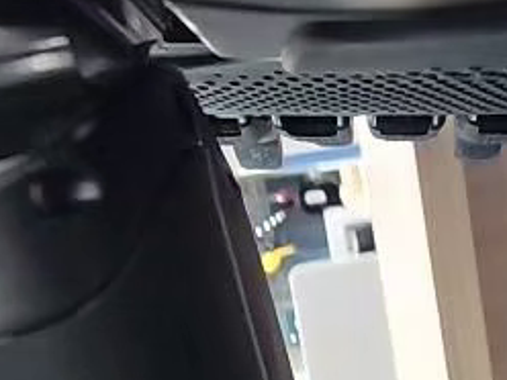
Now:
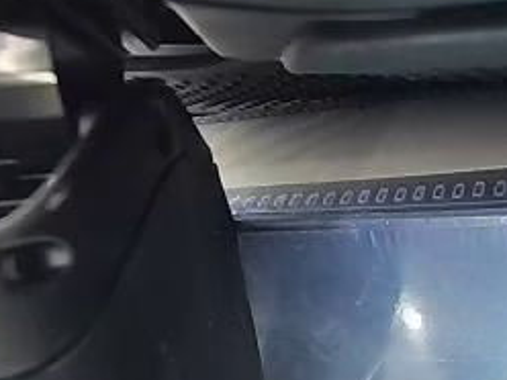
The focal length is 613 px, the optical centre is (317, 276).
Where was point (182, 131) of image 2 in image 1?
on the gripper
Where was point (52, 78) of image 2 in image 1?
moved
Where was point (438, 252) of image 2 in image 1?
out of view
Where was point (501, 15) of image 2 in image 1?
on the gripper
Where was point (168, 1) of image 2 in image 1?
on the gripper
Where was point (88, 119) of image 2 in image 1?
on the gripper
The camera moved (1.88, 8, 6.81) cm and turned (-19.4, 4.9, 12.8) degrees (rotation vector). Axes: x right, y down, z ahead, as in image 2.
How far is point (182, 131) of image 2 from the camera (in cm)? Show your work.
Same point in image 1: it moves with the camera, so can't triangulate
Estimated depth ≈ 7.4 cm
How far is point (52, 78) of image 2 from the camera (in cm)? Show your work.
Same point in image 1: it moved, so can't triangulate
Estimated depth ≈ 5.4 cm
